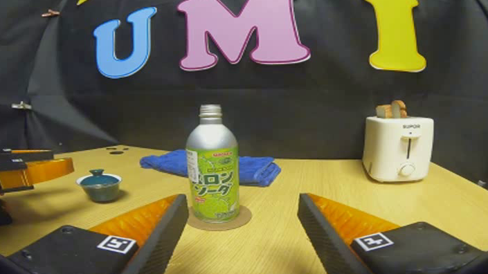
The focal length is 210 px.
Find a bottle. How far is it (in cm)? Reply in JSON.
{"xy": [213, 169], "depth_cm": 23.0}
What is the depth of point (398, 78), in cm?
39.8
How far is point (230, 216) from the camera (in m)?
0.247
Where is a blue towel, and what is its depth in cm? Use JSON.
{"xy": [259, 171], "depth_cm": 38.8}
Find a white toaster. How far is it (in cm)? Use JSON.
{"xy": [397, 147], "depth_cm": 29.6}
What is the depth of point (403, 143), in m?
0.290
